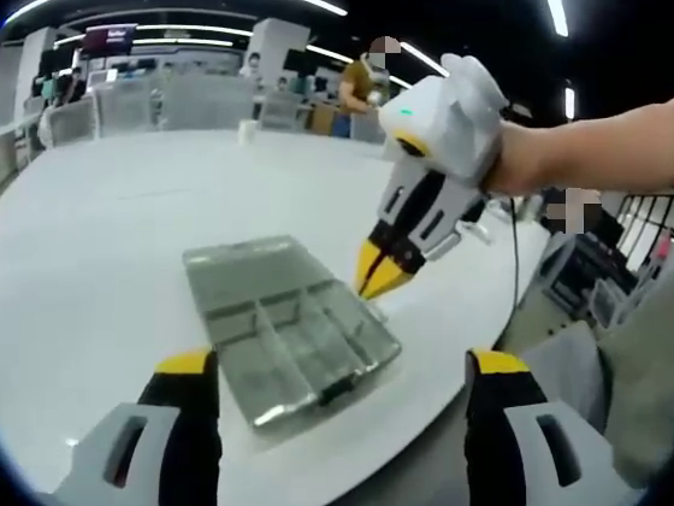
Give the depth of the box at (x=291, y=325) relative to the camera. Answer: 25.9 centimeters
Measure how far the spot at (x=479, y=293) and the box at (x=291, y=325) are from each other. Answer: 38.0 centimeters
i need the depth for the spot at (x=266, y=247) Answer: 35.8 centimeters
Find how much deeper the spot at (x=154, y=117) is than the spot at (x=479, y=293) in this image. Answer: 56.8 centimeters
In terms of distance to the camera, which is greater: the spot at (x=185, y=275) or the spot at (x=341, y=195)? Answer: the spot at (x=341, y=195)
